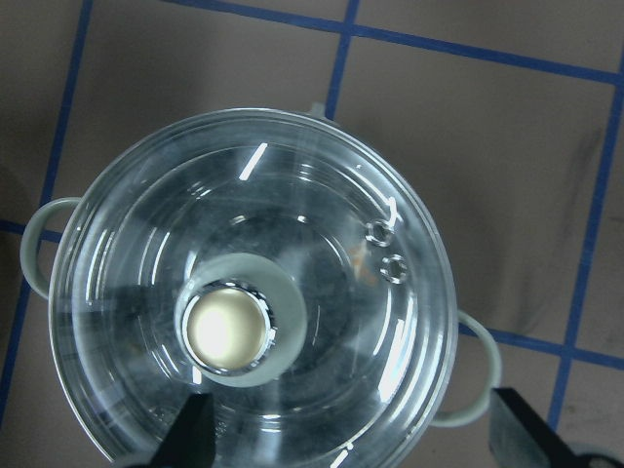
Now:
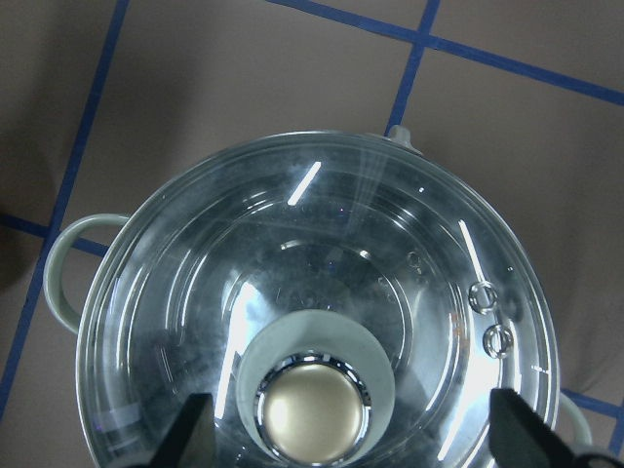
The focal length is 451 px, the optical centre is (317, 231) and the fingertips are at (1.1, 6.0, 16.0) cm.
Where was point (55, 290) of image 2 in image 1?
[29, 266]
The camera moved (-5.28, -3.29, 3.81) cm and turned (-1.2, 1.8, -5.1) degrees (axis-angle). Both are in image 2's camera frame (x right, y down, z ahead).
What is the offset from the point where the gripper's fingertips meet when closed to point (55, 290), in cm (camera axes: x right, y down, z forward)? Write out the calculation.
Match in image 1: (29, 266)
Lens distortion: small
Corrected for the turn = (29, 266) rotated by (1.2, -1.8, 5.1) degrees = (7, 230)
Shift in y = 230 - 290 = -60 px
Pixels from centre = 230 - 231 = -1 px
Depth = (focal length × move down - pixels from centre × move ahead) / shift = (451 × (-3.29) - (-1) × 3.81) / (-60) = (-1483.79 - (-3.81)) / (-60) = -1479.98 / (-60) = 24.7 cm
Right of the camera = (x - centre x) × depth / focal length = (55 - 317) × 24.7 / 451 = -14.3 cm
Down from the camera = (y - centre y) × depth / focal length = (290 - 231) × 24.7 / 451 = 3.2 cm
From the fingertips = (right, down, depth) - fingertips = (-14.3, 3.2, 24.7) - (1.1, 6.0, 16.0) = (-15.4, -2.8, 8.7) cm
Between the fingers? no
